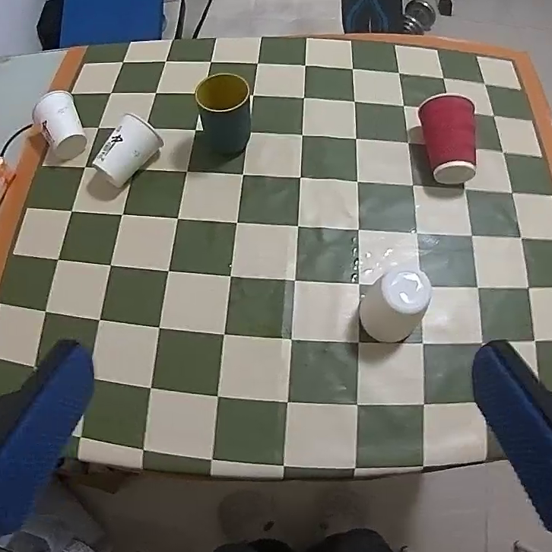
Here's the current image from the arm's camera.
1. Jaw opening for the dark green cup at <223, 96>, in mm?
65
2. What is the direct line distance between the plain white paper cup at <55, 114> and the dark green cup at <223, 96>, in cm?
25.3
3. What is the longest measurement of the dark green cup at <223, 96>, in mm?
110
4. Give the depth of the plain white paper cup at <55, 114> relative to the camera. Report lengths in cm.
61.6
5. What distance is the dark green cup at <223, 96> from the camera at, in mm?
611
